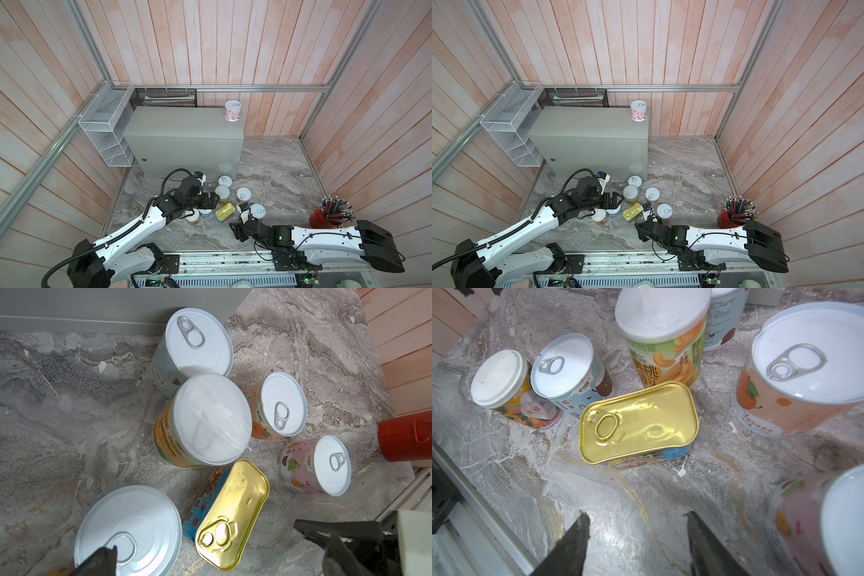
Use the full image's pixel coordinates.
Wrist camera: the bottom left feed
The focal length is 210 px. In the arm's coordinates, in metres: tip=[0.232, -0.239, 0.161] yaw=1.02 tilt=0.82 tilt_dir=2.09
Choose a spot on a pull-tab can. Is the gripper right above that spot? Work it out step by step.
Pull-tab can: at (132, 535)
Going straight down, the gripper lands at: (162, 526)
Offset right in the image ~ -0.022 m
Offset up in the image ~ -0.005 m
Image right, in the arm's axes = (cos(yaw), sin(yaw)) = (cos(1.02), sin(1.02)) = (0.523, 0.852)
Image up, in the arm's axes = (-sin(yaw), cos(yaw)) = (-0.852, 0.523)
Move = offset right * image right + offset up * image up = -0.022 * (0.523, 0.852) + (-0.005) * (-0.852, 0.523) = (-0.007, -0.021) m
Target = tip + move = (0.232, -0.239) + (-0.007, -0.021) = (0.225, -0.260) m
Distance to move = sqrt((-0.007)**2 + (-0.021)**2) = 0.022 m
Lined up (within 0.02 m)? 0.022 >= 0.02, so no
